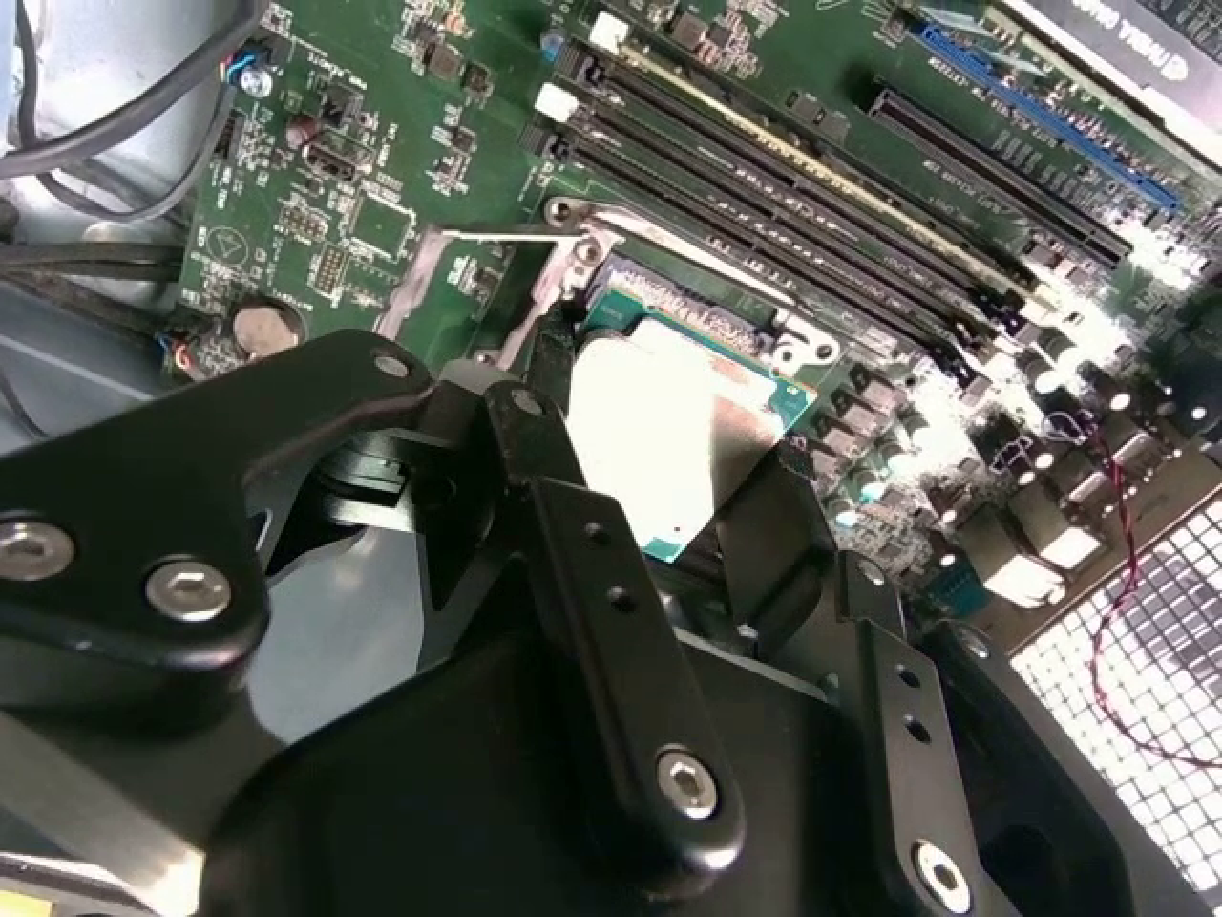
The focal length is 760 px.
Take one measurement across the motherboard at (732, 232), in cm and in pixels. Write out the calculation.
Real size ≈ 28.5 cm
Edges: (223, 73), (1158, 366)
Size in pixels = √((1158 − 223)² + (366 − 73)²) = 980 px
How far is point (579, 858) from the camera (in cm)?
6.2
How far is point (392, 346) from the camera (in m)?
0.11
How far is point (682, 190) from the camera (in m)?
0.21
